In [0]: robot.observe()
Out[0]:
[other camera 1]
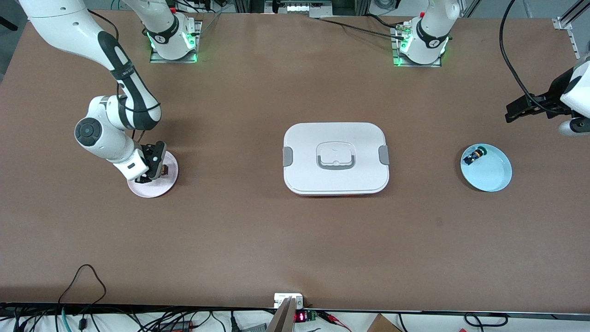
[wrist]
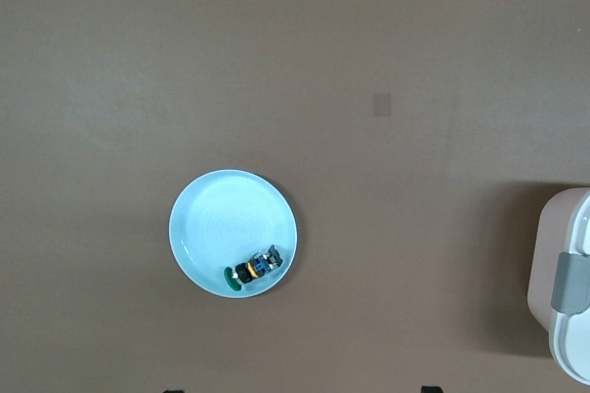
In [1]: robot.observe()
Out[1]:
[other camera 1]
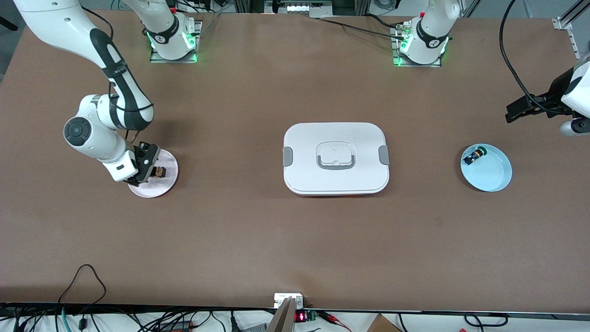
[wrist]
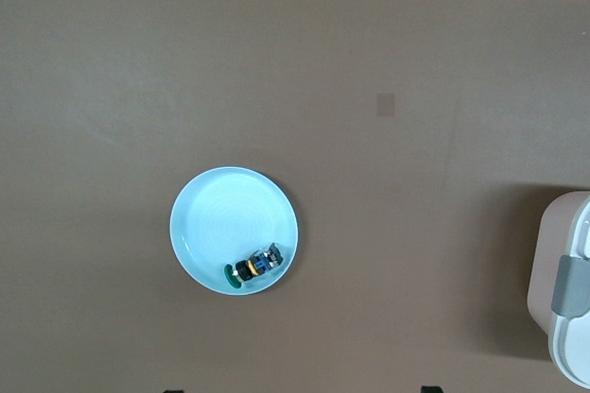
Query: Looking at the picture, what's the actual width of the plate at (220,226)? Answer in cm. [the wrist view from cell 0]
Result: roughly 18.7cm
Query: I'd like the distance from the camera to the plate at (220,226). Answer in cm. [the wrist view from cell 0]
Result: Maybe 57.9cm.
